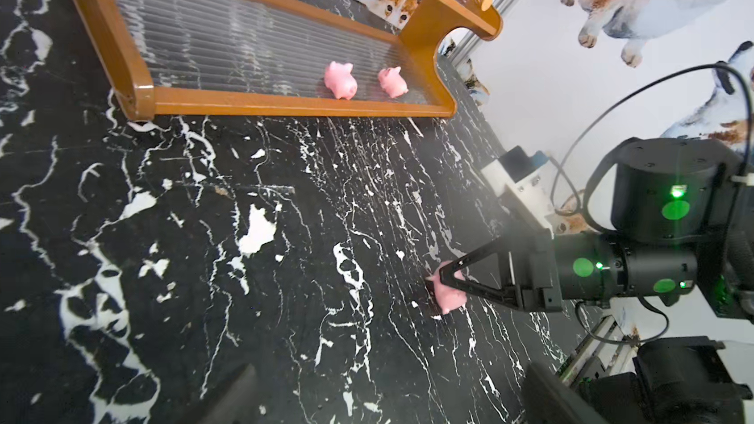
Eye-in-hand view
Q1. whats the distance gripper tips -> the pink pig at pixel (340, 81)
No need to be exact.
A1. Roughly 32 centimetres

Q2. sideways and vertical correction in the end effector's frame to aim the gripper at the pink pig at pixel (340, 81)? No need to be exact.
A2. Left by 6 centimetres and up by 6 centimetres

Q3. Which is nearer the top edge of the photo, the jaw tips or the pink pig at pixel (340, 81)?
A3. The pink pig at pixel (340, 81)

